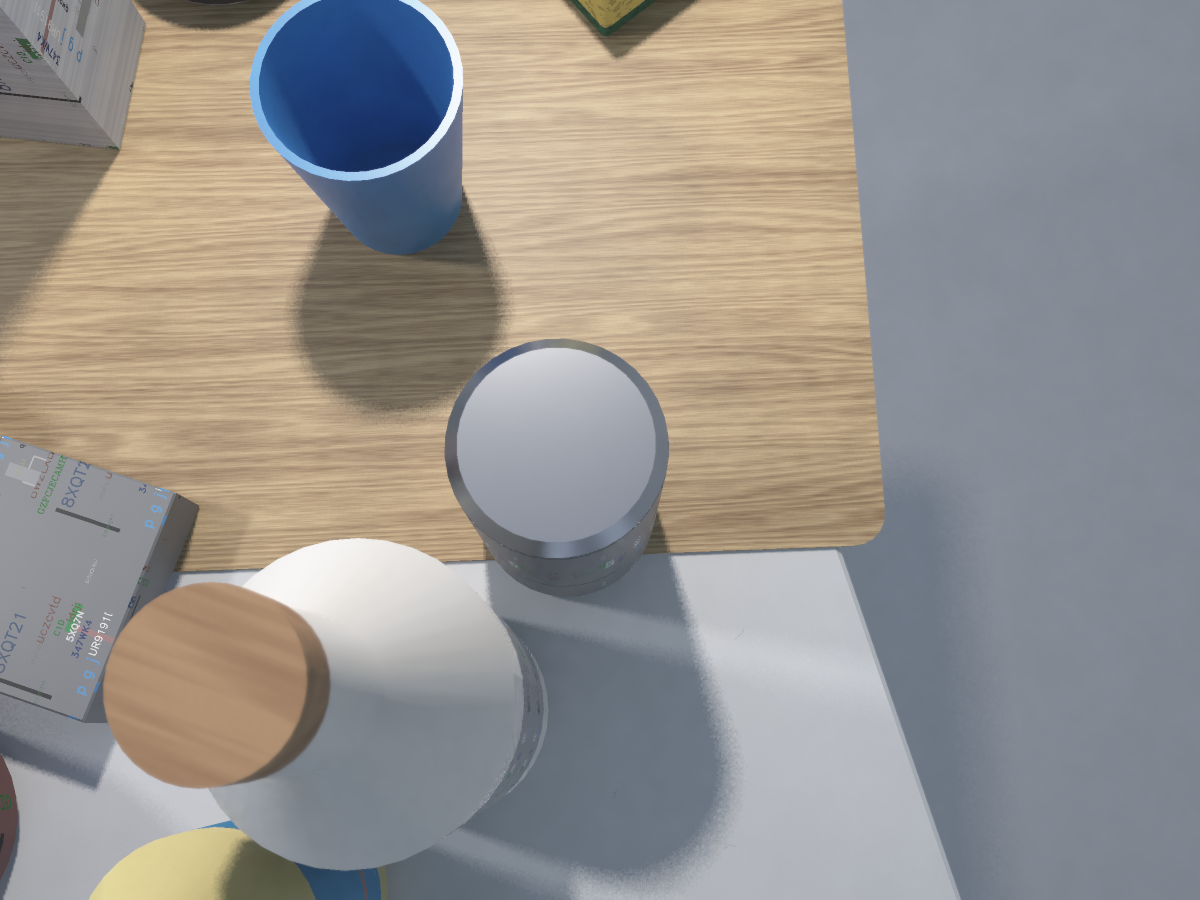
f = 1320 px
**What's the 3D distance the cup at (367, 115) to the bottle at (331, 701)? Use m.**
0.341 metres

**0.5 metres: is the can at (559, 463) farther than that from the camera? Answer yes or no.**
no

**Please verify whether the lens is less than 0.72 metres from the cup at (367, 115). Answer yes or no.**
yes

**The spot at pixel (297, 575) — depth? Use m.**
0.289 metres

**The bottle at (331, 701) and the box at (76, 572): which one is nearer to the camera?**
the bottle

